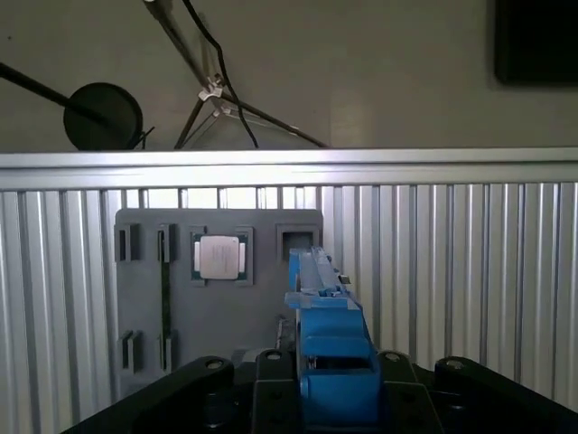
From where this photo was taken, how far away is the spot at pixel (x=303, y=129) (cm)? 117 centimeters.
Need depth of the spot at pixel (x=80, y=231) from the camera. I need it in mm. 353 millimeters.
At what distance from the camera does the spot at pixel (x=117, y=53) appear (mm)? 1122 millimeters.
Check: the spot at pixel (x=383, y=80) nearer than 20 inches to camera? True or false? False.
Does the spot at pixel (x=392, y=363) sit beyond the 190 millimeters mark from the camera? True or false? False.
